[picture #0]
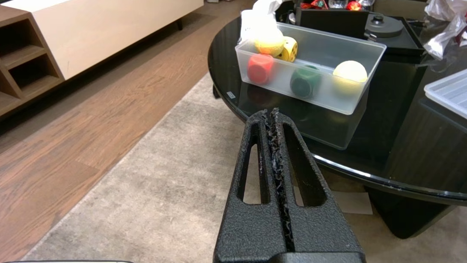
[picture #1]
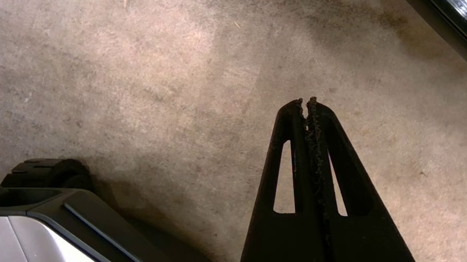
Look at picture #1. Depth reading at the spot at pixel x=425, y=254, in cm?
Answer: 51.7
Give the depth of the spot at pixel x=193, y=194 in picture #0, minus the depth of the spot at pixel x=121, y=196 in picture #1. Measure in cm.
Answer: 32.9
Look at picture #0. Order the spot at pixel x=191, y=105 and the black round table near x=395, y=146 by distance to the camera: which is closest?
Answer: black round table near x=395, y=146
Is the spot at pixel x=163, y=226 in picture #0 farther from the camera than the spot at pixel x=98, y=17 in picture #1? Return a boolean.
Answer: true
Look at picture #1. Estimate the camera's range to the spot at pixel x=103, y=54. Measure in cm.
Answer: 53.6
